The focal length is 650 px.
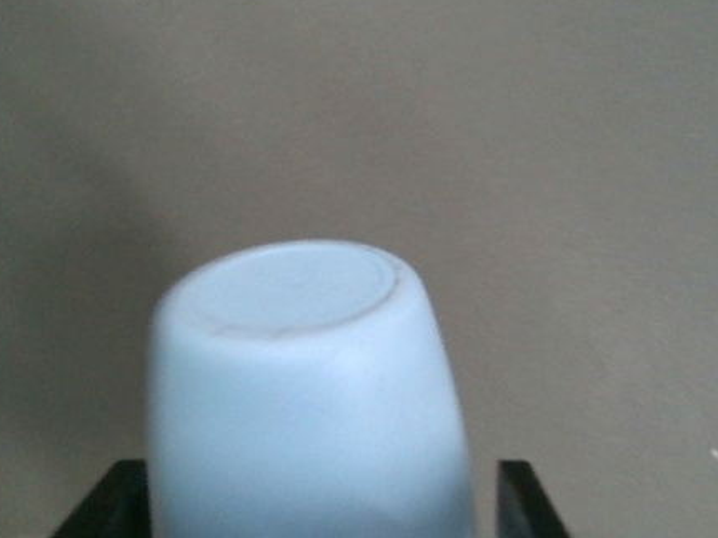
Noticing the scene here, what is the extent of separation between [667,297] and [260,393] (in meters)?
0.226

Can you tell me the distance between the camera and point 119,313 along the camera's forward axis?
0.254 meters

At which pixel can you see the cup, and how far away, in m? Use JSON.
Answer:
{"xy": [305, 442], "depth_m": 0.117}

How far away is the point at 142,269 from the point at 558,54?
193 millimetres

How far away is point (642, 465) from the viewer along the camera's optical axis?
0.936 feet

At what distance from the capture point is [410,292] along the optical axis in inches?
7.18

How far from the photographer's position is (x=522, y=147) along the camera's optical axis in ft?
0.888

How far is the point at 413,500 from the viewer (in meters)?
0.128

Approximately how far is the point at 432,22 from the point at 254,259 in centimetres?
16.3

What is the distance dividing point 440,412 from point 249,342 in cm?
7.7

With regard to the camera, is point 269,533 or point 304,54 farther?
point 304,54

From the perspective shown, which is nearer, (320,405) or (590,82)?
(320,405)

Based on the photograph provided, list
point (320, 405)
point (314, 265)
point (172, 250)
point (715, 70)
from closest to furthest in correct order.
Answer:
1. point (320, 405)
2. point (314, 265)
3. point (172, 250)
4. point (715, 70)

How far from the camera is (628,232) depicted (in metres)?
0.278

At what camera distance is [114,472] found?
0.471 feet

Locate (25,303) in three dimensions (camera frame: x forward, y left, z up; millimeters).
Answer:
(250, 130, -14)

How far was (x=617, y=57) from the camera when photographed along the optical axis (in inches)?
10.77

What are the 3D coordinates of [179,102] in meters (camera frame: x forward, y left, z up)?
(0.252, 0.071, 0.066)
